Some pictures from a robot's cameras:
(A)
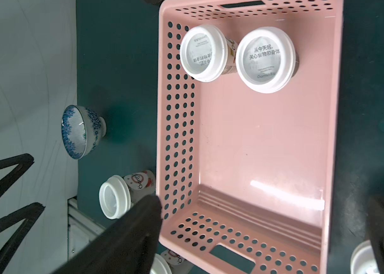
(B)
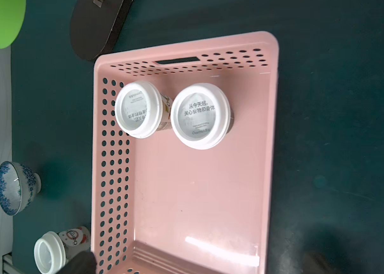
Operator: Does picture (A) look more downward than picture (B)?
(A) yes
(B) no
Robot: A
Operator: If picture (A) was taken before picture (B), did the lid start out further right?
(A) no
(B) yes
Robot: B
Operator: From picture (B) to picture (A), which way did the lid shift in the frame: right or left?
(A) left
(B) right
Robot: B
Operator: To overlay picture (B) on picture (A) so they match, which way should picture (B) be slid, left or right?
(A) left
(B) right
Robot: B
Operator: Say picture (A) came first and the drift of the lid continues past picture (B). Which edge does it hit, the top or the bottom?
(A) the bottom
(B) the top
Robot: A
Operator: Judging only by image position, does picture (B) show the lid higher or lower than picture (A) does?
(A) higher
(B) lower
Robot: B
